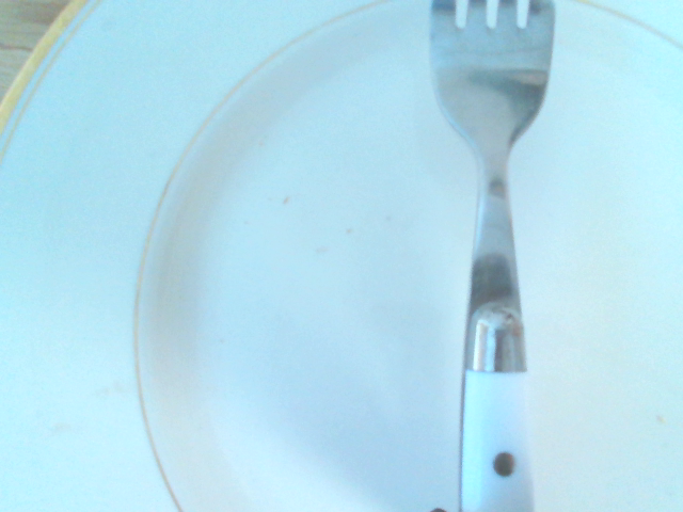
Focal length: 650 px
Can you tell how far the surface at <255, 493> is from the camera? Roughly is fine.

It's roughly 6 inches from the lens.

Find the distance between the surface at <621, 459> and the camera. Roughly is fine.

Its depth is about 6 inches.

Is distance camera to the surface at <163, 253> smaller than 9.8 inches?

Yes

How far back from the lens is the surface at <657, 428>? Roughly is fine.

Maybe 6 inches.

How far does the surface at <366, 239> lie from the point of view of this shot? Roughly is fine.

Around 7 inches.

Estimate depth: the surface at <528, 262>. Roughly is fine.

About 7 inches.

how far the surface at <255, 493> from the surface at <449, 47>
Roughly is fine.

I get 5 inches.

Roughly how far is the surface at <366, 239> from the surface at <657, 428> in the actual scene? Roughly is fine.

That's roughly 3 inches.

